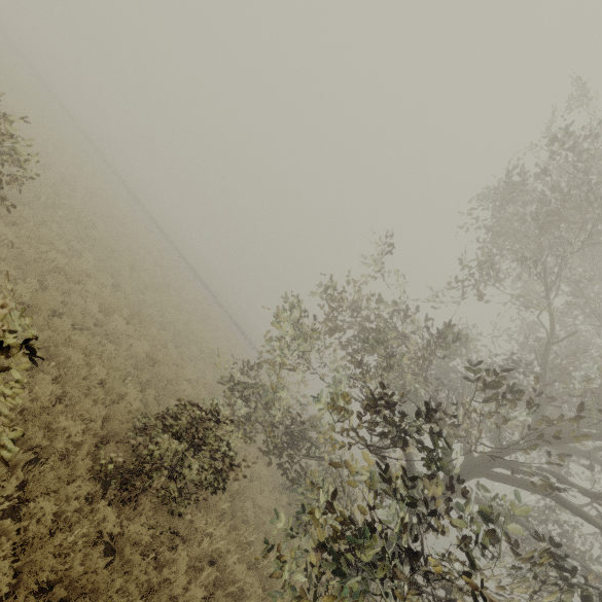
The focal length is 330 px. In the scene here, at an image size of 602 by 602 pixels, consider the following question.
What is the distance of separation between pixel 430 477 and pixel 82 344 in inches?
349

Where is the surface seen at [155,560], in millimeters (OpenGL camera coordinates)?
(-3024, -5405, -6797)

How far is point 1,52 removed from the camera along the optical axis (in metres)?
24.6

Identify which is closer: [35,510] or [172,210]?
[35,510]

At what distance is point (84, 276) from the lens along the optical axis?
1215 cm

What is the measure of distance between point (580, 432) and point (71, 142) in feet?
106

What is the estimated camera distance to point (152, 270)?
20128 millimetres

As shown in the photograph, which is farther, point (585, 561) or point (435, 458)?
point (585, 561)

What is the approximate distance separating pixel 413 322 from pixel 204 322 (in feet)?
53.9

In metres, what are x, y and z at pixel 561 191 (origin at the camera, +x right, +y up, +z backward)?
(6.56, 2.74, -8.30)

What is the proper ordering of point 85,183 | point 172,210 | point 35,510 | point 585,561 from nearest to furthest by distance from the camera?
point 35,510 < point 585,561 < point 85,183 < point 172,210

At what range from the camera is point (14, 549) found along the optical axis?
15.8 ft

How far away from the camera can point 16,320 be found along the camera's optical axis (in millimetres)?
4034

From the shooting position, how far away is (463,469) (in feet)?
29.5

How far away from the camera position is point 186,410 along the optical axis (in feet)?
24.2

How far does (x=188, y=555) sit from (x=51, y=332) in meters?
5.98

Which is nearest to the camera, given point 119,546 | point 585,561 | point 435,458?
point 435,458

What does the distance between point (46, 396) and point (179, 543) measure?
13.8ft

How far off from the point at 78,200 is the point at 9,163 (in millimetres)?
10894

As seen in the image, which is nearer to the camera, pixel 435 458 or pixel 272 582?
pixel 435 458

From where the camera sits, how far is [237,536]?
28.1ft
